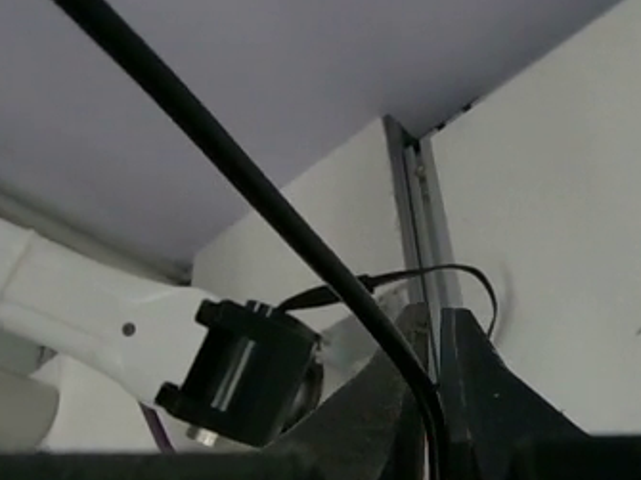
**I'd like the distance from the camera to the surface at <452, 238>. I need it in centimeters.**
around 56.4 centimeters

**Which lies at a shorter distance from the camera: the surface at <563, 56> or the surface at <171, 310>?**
the surface at <171, 310>

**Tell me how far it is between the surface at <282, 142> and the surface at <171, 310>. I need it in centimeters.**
around 33.2 centimeters

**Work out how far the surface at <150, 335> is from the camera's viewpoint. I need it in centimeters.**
around 41.1 centimeters

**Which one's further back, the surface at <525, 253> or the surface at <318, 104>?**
the surface at <318, 104>

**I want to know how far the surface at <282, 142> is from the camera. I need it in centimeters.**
around 71.9 centimeters

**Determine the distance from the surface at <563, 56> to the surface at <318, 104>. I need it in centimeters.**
around 22.6 centimeters

